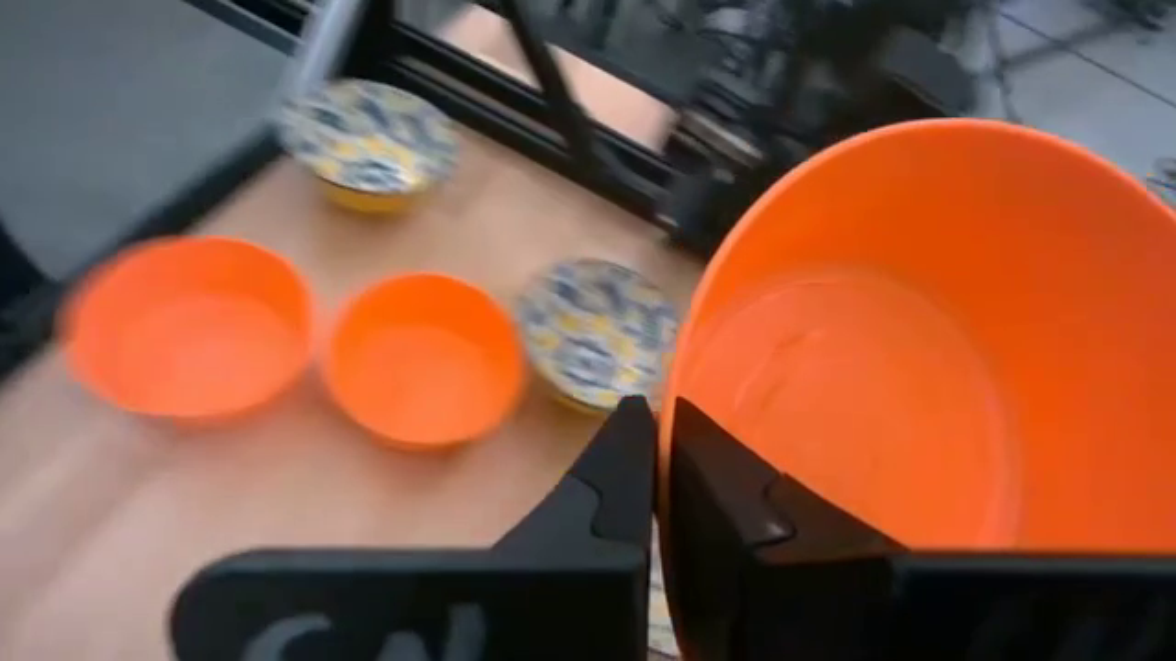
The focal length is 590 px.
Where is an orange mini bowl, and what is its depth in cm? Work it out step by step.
Pixel: (427, 366)
Opposite edges: (346, 306), (505, 416)
Span in the image = √((505 - 346)² + (416 - 306)²) = 193 px
Actual span ≈ 12.1 cm
Distance from the camera = focal length · actual span / span in the image = 590 · 12.1 / 193 = 37.0 cm
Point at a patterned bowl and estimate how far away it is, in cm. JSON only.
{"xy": [364, 131], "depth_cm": 47.6}
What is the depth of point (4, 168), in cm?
118.5
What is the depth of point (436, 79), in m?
0.561
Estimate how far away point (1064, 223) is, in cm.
12.6
